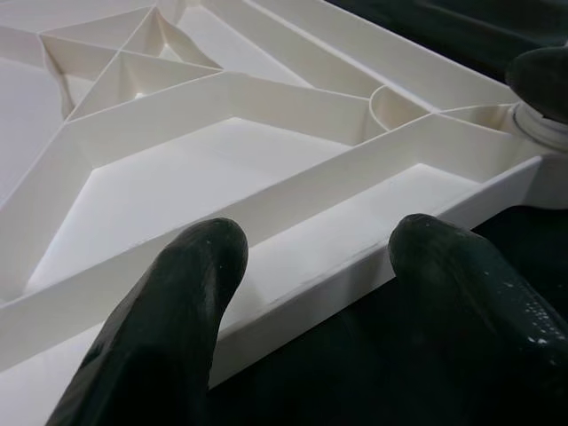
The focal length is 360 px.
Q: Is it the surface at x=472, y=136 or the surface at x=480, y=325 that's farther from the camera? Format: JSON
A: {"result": "surface at x=472, y=136"}
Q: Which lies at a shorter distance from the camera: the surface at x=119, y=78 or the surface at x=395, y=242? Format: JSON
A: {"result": "surface at x=395, y=242"}
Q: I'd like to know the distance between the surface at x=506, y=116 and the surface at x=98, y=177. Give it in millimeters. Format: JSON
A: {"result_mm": 213}
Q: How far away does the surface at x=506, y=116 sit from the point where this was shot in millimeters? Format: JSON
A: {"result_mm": 171}
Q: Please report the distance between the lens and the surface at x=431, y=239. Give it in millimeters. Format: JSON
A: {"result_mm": 81}
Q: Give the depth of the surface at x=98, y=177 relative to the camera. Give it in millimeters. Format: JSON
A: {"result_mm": 201}
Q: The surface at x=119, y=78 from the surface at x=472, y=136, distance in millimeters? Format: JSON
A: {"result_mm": 215}
